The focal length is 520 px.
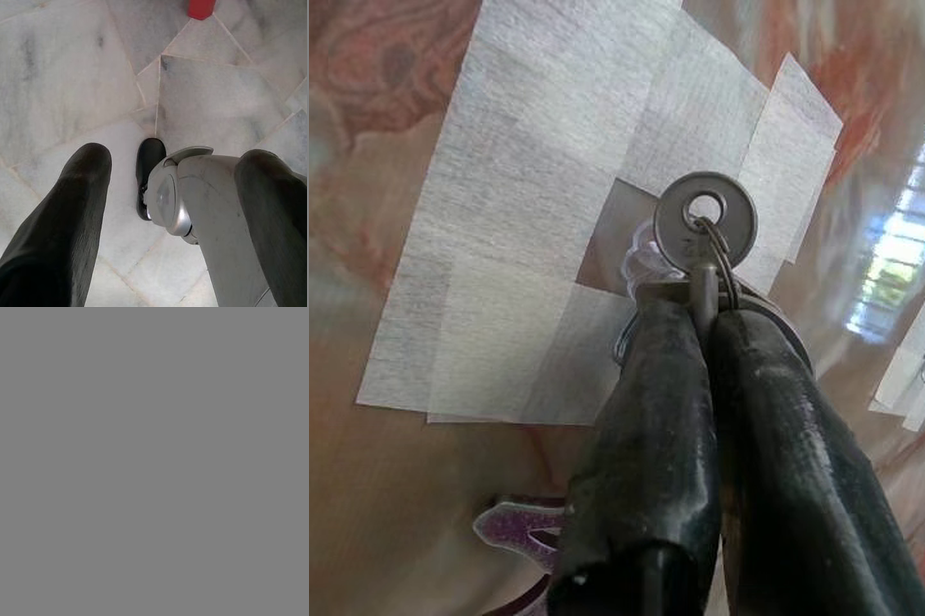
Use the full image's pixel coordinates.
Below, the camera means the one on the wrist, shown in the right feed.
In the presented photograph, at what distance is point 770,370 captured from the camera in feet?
0.228

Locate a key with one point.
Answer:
[705,228]

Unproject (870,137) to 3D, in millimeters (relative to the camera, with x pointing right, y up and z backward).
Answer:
(76, 51, -148)

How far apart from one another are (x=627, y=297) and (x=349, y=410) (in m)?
0.059

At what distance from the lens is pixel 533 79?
88 mm

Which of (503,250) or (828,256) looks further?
(828,256)

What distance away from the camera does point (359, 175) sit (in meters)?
0.080

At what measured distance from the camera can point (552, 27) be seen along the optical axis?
87 millimetres

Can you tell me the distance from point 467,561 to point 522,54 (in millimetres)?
111

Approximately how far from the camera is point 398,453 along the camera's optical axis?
10.4 cm

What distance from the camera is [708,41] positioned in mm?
105

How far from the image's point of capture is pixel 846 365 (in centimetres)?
19.9

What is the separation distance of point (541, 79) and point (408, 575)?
0.107 metres

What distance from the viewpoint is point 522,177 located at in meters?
0.095

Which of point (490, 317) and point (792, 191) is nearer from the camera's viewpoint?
point (490, 317)

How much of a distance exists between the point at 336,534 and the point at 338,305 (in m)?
0.048

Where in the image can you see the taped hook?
(639, 267)

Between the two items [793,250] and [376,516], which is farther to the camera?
[793,250]

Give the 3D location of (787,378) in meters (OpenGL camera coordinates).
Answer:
(0.023, -0.009, -0.067)
